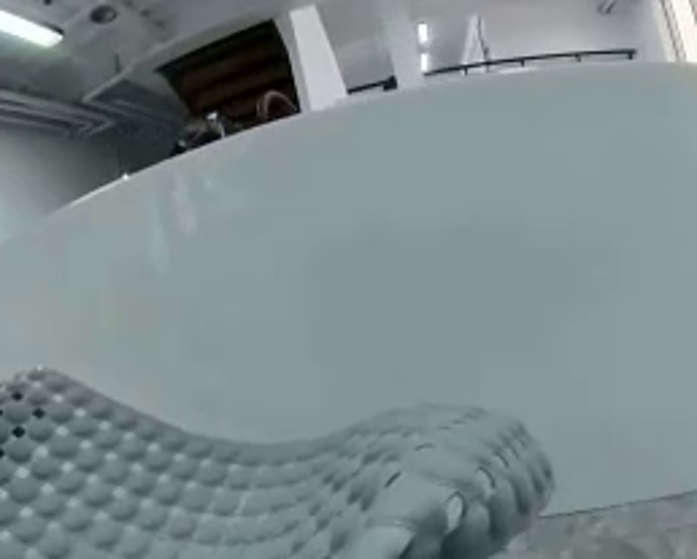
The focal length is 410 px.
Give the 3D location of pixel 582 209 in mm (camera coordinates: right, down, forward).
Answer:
(258, -87, 432)

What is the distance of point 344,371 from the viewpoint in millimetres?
491

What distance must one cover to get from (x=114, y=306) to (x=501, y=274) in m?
0.51

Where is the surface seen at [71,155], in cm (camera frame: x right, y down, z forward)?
(-309.7, -154.0, 424.1)

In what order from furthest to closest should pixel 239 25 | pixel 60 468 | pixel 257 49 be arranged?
pixel 257 49 > pixel 239 25 > pixel 60 468

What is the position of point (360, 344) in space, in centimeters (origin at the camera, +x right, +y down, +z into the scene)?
(1.4, 7.6, 48.4)

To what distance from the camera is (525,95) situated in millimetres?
431

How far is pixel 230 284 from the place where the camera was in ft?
1.64

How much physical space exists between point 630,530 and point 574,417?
173 millimetres

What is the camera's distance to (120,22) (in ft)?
10.50

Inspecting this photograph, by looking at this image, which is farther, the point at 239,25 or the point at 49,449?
the point at 239,25

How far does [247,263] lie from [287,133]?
0.16 metres

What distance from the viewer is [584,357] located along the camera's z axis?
0.45 metres

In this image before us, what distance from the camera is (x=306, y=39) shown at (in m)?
4.04

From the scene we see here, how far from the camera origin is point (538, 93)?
429mm

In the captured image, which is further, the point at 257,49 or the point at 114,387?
the point at 257,49

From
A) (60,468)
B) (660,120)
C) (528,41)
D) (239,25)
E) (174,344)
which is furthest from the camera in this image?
(528,41)

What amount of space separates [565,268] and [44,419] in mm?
561

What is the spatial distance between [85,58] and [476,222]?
454.7 centimetres

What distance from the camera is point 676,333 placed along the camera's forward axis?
42.5 cm

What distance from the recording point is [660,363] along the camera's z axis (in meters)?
0.43

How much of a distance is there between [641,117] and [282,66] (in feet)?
14.90

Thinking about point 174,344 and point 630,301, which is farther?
point 174,344
